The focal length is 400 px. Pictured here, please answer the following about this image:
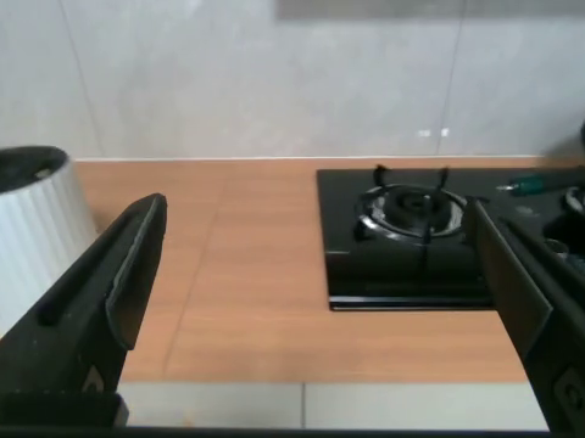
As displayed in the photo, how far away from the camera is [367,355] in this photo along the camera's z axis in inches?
17.78

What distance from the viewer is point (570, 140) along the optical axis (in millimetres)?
892

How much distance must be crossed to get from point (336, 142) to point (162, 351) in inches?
25.83

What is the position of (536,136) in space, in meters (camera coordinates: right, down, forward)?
(0.551, -0.186, 0.897)

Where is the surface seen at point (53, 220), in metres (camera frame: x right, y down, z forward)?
(-0.268, 0.002, 0.437)

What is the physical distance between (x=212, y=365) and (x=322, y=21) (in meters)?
0.68

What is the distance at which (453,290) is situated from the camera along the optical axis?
523mm

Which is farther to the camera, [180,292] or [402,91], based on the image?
[402,91]

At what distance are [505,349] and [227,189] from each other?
524 mm

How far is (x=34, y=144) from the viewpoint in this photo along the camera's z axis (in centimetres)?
95.8

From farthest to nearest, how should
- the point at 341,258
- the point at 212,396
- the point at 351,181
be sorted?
the point at 351,181, the point at 341,258, the point at 212,396

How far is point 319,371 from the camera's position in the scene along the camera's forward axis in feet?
1.44

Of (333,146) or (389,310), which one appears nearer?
(389,310)

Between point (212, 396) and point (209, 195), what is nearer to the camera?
point (212, 396)

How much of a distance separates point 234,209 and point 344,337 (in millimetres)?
322

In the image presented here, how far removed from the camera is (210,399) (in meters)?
0.42

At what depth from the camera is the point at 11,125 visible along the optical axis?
3.054 feet

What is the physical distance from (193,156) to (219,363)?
2.004ft

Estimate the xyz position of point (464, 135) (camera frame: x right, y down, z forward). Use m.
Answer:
(0.401, -0.195, 0.928)

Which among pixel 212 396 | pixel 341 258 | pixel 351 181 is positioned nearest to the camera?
pixel 212 396

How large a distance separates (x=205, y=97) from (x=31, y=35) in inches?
14.71

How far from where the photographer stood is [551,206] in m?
0.65

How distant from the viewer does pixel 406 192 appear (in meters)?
0.70
